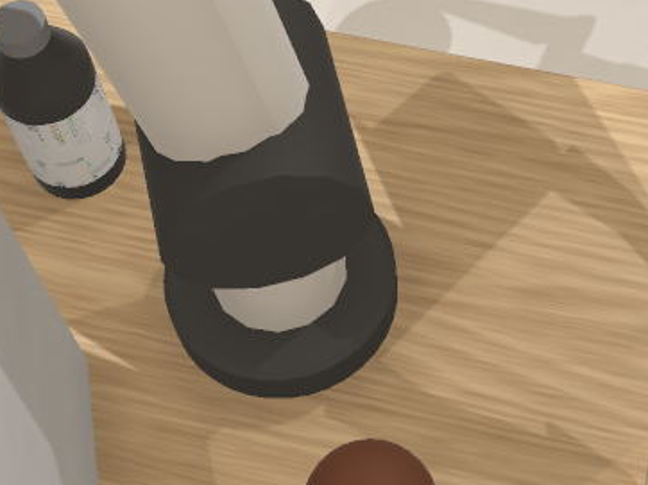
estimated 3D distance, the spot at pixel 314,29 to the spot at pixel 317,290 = 6.1 in
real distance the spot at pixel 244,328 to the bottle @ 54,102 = 6.5 in
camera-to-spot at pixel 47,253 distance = 35.0 in
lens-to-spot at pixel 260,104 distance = 24.6 in
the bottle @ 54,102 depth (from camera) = 32.2 in
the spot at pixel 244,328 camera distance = 32.0 in
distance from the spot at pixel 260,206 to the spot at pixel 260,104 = 2.1 in
